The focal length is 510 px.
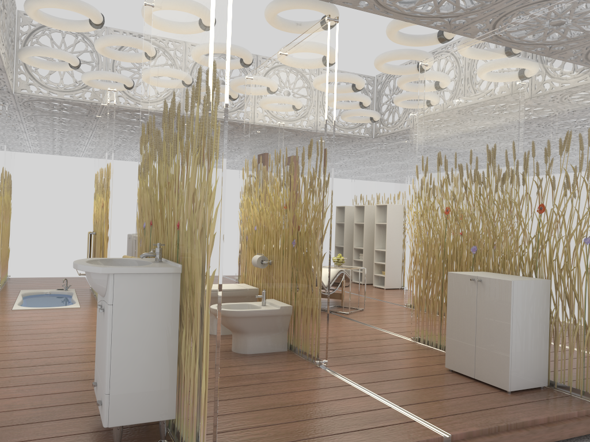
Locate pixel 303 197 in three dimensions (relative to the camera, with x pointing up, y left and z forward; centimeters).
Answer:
(19, -7, 405)

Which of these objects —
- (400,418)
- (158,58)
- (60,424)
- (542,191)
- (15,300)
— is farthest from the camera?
(15,300)

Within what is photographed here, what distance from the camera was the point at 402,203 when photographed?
8.98 m

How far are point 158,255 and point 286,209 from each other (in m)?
1.89

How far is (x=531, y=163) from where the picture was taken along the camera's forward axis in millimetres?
3609

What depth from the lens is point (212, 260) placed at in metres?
2.13

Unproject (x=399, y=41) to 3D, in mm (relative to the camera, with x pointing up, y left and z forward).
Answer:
(1880, -1095, 5352)

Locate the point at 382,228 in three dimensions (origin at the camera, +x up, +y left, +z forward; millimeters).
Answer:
(-129, -1575, 9162)

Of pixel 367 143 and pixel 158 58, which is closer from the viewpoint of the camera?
pixel 158 58

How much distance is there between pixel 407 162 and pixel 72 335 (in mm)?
6253

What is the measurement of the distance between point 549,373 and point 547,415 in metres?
0.58

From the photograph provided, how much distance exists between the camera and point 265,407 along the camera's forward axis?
2881 millimetres

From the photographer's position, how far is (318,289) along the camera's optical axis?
3.77 m

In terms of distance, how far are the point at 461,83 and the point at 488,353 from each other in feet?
7.24

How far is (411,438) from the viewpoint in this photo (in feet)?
8.26

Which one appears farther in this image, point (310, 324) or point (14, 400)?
point (310, 324)

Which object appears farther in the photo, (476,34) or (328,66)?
(476,34)

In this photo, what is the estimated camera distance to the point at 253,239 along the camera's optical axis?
5020 millimetres

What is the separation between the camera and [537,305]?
338 cm

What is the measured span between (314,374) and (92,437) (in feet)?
5.22

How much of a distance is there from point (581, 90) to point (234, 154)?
33.3ft

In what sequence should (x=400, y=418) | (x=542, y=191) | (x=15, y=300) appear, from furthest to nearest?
(x=15, y=300), (x=542, y=191), (x=400, y=418)

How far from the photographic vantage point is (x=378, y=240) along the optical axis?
9121 millimetres
